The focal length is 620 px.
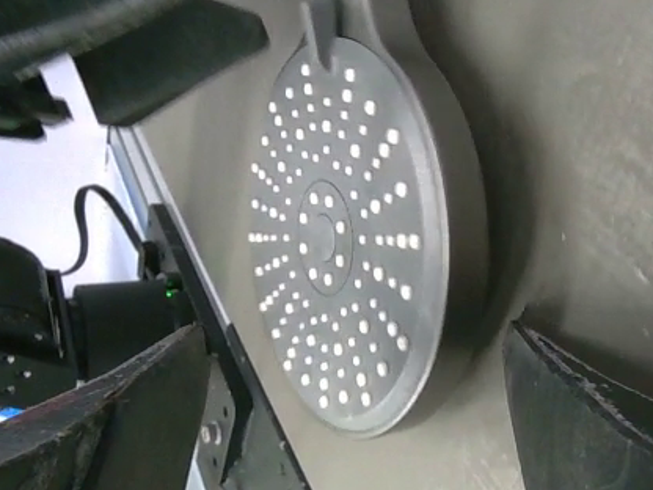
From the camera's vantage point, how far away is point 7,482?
0.222 feet

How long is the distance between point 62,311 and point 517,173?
27.4 cm

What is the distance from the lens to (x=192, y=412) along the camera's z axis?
0.444 ft

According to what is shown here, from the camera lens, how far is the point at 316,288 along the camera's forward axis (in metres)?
0.189

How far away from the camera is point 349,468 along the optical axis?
23.0 cm

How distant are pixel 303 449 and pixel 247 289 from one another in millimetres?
88

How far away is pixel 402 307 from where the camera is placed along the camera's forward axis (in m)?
0.150

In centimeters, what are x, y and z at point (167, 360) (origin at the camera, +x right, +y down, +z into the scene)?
(-3.1, 2.2, 12.1)

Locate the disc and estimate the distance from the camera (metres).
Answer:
(344, 253), 0.173 metres

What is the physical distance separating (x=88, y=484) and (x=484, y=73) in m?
0.126

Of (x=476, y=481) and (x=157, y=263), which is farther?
(x=157, y=263)

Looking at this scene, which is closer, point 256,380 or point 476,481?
point 476,481

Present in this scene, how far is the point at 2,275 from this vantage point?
1.053ft

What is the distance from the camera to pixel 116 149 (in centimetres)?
60.4

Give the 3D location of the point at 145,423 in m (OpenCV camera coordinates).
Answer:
(-0.031, 0.031, 0.107)

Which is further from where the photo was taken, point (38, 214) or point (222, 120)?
point (38, 214)

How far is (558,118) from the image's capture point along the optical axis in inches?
5.29

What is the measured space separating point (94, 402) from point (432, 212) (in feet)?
0.262
